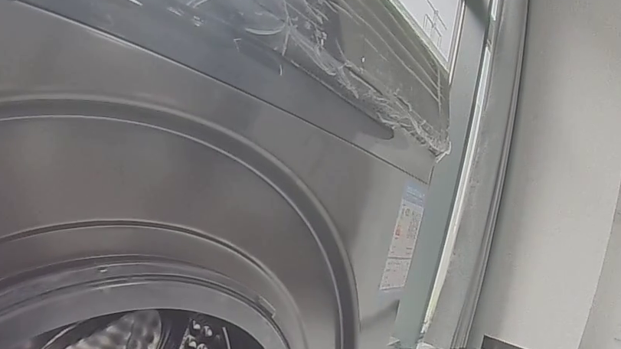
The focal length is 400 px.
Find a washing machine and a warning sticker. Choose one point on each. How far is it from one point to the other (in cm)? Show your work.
Washing machine: pixel (6, 154), depth: about 11.6 cm
Warning sticker: pixel (410, 219), depth: about 37.7 cm
Difference across the image: about 20.3 cm
Depth difference = 37.7 - 11.6 = 26.1 cm
Total distance = sqrt(difference across the image^2 + depth difference^2) = sqrt(20.3^2 + 26.1^2) = 33.1 cm
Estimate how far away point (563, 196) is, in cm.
203.2
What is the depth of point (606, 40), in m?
1.902
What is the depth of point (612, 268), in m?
2.018
